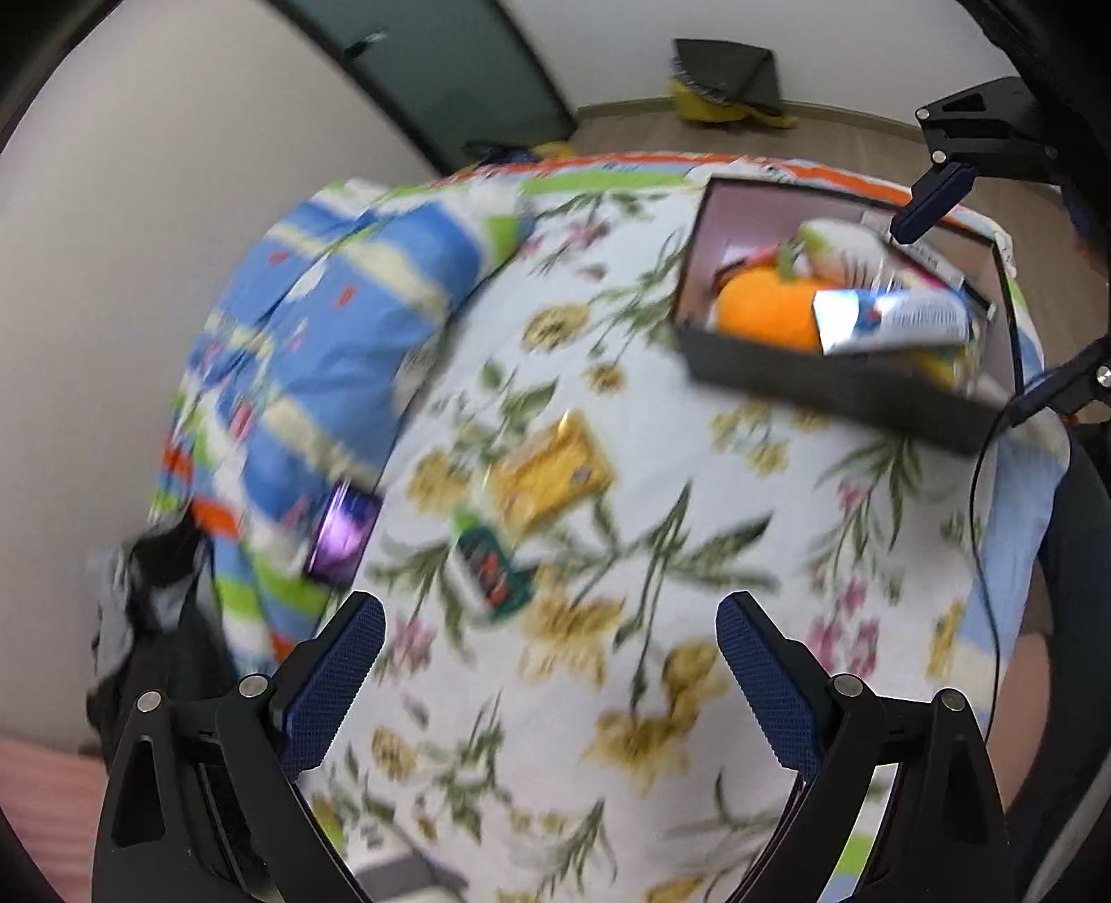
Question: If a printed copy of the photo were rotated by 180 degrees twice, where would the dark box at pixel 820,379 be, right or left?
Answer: right

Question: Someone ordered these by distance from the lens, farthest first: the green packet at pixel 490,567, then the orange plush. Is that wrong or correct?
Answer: correct

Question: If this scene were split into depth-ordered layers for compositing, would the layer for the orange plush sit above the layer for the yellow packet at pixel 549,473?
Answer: yes

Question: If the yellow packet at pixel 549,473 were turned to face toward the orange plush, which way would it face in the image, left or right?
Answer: right

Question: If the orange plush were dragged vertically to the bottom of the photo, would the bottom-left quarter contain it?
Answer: no

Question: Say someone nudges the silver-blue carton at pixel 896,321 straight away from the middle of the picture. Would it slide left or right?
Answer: right

